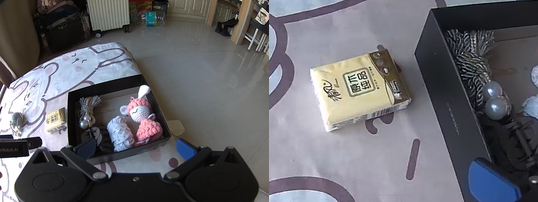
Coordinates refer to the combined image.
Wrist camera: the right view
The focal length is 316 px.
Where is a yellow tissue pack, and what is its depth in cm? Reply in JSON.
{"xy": [360, 90], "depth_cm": 26.6}
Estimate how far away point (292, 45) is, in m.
0.312
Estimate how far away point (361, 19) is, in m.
0.332
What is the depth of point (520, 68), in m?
0.317
